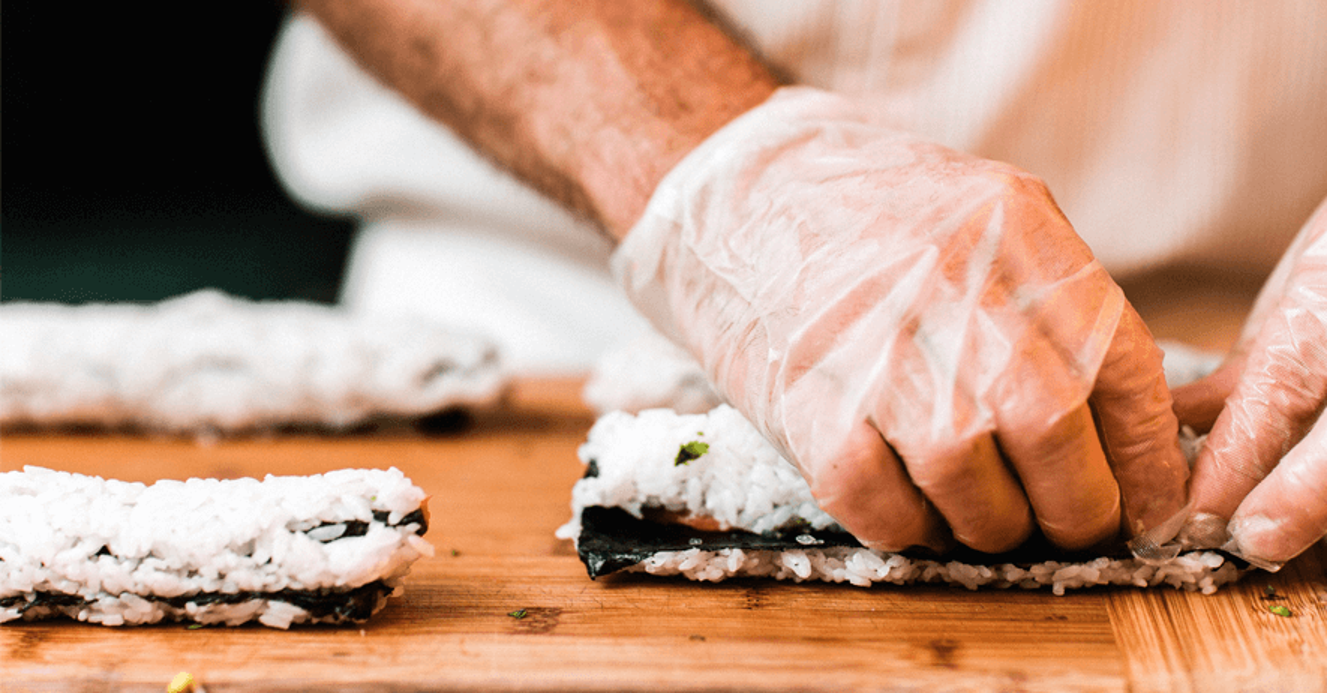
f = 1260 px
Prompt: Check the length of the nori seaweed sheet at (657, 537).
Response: 18.6 centimeters.

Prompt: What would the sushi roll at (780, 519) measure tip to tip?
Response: 18.8 centimeters.

